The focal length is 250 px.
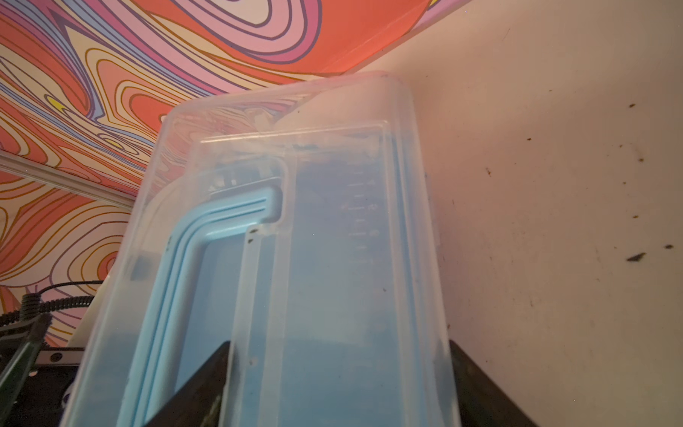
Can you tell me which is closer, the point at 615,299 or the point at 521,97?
the point at 615,299

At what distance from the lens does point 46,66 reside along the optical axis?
388 millimetres

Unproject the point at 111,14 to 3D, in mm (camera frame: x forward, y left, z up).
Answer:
(318, 301, 245)

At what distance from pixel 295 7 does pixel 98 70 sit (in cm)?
34.5

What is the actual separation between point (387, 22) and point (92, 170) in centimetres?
80.5

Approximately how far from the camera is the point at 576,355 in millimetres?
140

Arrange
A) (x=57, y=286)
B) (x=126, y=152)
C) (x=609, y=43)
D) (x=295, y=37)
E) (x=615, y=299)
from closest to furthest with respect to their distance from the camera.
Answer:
(x=615, y=299) → (x=609, y=43) → (x=295, y=37) → (x=126, y=152) → (x=57, y=286)

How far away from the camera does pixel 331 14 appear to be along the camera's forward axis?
308 mm

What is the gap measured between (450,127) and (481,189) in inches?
2.50

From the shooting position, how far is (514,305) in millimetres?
161

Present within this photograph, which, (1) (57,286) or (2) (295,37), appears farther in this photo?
(1) (57,286)

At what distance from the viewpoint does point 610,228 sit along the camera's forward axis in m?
0.148

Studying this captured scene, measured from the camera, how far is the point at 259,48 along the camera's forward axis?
0.349 metres

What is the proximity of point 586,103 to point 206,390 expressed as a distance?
0.840 feet

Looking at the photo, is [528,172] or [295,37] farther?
[295,37]

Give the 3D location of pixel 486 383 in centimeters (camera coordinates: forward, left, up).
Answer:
(7.2, -4.1, -4.4)

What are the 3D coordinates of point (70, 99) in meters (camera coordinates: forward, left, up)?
(0.444, 0.496, 0.196)

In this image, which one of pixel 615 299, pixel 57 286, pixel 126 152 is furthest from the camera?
pixel 57 286

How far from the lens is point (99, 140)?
54.3cm

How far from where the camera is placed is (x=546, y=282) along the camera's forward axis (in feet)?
0.512

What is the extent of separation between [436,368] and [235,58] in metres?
0.424

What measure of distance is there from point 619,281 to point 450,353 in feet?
0.409

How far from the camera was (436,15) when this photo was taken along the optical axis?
298mm
